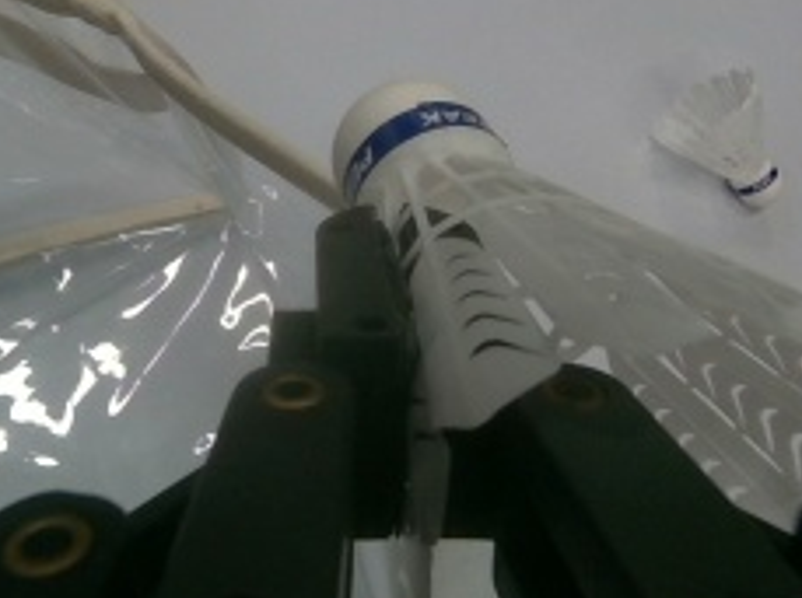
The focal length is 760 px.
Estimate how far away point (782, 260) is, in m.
0.458
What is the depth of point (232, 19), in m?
0.398
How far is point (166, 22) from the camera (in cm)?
38.6
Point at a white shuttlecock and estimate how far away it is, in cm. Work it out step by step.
Location: (709, 127)
Edge pixels: (708, 169), (758, 97)
Size in pixels = sqrt((758 - 708)^2 + (169 - 97)^2) = 88 px
Physical size: about 4.9 cm
Distance = focal length * physical size / size in pixels = 760 * 4.9 / 88 = 42.3 cm
